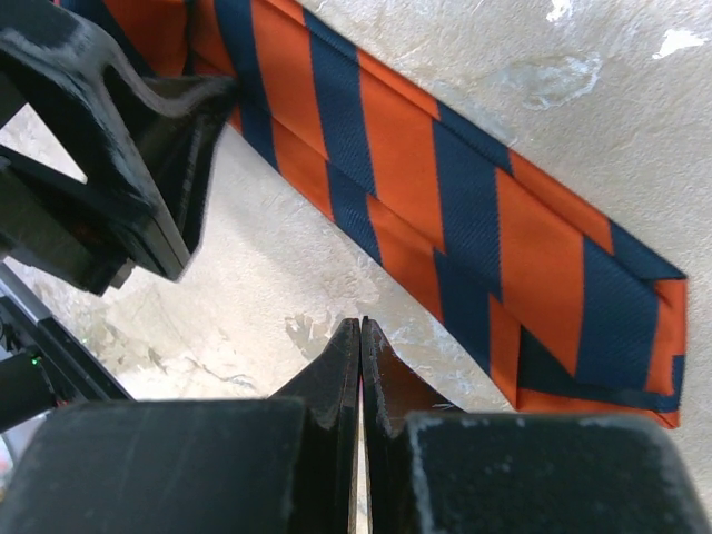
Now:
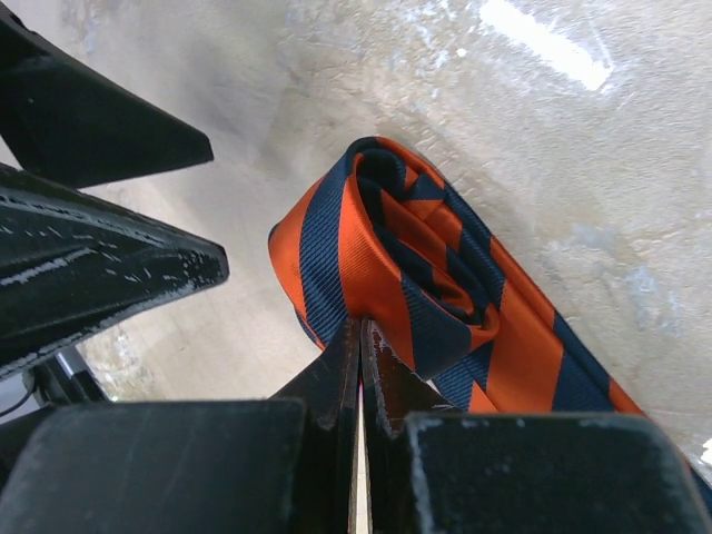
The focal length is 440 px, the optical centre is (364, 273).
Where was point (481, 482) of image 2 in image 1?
on the gripper
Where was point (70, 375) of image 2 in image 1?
[35, 322]
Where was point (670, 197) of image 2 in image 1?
out of view
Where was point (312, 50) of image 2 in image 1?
out of view
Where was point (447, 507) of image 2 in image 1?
on the gripper
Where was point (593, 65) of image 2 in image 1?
out of view
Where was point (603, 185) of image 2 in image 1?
out of view
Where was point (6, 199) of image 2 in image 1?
out of view
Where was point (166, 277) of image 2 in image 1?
moved
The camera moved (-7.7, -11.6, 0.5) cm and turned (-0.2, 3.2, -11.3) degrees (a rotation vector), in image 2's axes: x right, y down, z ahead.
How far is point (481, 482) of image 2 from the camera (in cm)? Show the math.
Match in image 1: it moves with the camera, so can't triangulate
Estimated depth ≈ 3.0 cm
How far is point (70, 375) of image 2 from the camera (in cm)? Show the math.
Match in image 1: (35, 322)
Lens distortion: small
Without the rotation = (35, 322) rotated by (0.2, -3.2, 11.3) degrees = (-8, 252)
Parallax in y = 252 − 375 = -123 px
Pixels from centre = 252 − 273 = -21 px
Depth = (focal length × move down − pixels from centre × move ahead) ÷ parallax = (440 × (-11.6) − (-21) × 0.5) ÷ (-123) = (-5104 − (-10.5)) ÷ (-123) = -5093.5 ÷ (-123) = 41.4 cm
